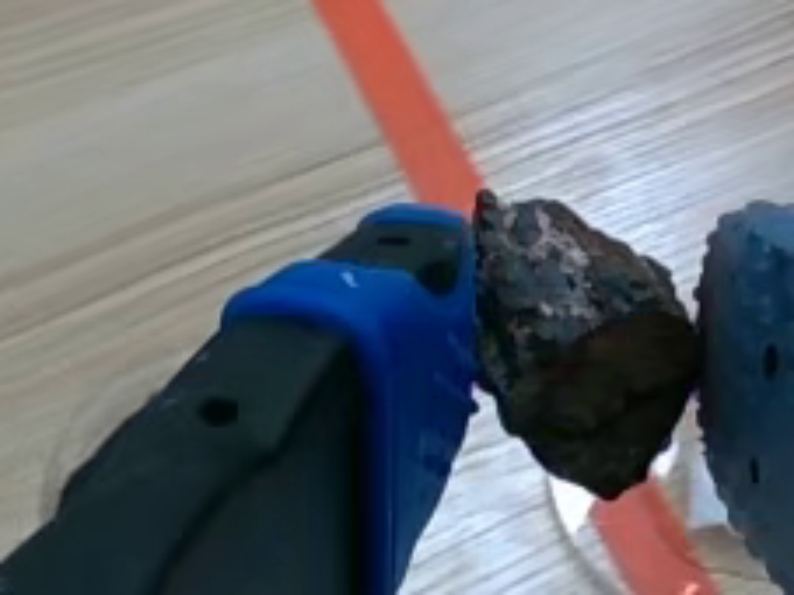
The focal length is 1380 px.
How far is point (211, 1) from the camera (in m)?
0.43
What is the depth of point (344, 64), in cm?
41.9
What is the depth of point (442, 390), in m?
0.13
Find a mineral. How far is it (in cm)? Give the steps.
Pixel: (585, 337)
Edges: (582, 217), (595, 494)
Size in pixels = √((595 - 582)² + (494 - 217)²) = 277 px
Real size ≈ 2.9 cm
Distance = focal length · real size / size in pixels = 1380 · 2.9 / 277 = 14.4 cm
